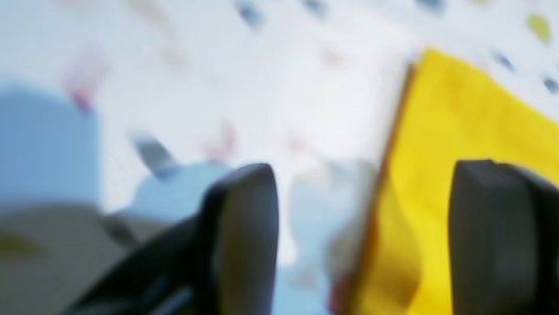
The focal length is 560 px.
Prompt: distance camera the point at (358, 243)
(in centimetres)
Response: 14.7 cm

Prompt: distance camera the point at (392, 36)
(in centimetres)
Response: 17.9 cm

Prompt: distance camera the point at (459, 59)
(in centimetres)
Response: 18.2 cm

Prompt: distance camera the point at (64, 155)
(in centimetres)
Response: 13.7 cm

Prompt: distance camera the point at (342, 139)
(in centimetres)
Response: 15.9 cm

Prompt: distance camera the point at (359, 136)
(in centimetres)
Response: 16.1 cm

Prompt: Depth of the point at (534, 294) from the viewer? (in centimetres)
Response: 7.5 cm

